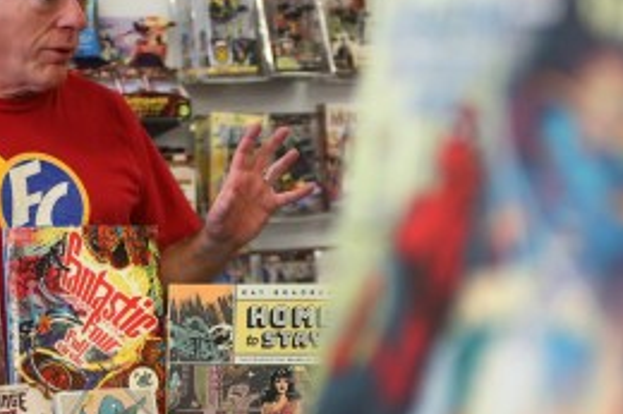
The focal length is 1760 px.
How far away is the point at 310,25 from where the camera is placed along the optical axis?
464 cm

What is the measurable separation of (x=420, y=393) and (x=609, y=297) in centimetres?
13

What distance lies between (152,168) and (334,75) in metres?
1.31

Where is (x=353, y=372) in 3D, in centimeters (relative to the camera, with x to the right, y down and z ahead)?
(2, 8, 89)

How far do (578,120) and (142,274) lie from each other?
1862mm

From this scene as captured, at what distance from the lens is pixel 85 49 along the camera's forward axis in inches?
171

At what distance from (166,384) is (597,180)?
184cm

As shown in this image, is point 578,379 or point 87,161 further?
point 87,161

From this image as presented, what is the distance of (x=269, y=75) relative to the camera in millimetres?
4569

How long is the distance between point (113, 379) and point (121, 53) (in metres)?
2.02

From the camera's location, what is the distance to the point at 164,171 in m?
3.51

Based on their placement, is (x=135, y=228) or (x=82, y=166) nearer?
(x=135, y=228)

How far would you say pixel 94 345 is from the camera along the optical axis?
254 cm

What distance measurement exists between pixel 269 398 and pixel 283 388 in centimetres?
3

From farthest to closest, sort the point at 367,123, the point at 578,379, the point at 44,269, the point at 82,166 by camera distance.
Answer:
the point at 82,166, the point at 44,269, the point at 367,123, the point at 578,379

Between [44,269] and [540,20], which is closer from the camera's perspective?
[540,20]

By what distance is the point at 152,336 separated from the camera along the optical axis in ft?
8.41

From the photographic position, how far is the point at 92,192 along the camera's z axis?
10.8 feet

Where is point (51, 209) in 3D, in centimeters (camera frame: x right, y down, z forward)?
(-48, 0, 322)

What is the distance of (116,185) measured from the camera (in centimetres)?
333

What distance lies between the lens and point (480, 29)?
0.83m

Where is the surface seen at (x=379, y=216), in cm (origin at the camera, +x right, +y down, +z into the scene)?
(3, 0, 89)

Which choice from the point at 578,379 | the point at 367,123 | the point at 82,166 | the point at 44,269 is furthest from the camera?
the point at 82,166
